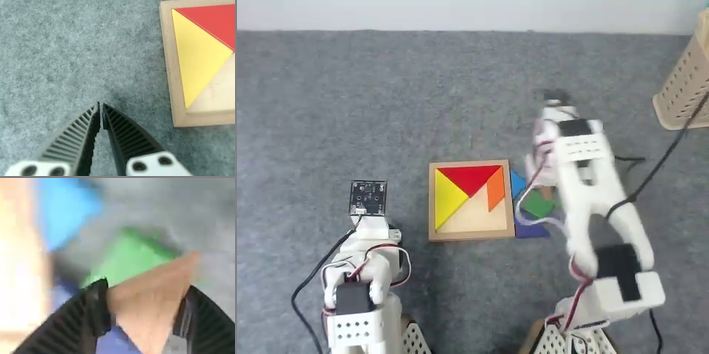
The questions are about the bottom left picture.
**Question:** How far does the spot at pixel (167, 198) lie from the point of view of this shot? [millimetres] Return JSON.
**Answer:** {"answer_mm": 150}

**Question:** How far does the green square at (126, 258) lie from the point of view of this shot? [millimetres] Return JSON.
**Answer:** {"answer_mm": 156}

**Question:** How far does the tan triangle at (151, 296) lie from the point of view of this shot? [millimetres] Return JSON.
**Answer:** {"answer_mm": 114}

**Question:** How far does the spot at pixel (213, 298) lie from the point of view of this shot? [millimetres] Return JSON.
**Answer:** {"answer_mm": 168}

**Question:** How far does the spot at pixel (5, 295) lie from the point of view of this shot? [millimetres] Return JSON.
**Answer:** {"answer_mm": 177}

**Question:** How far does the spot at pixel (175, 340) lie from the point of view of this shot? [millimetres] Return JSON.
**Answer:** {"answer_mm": 180}

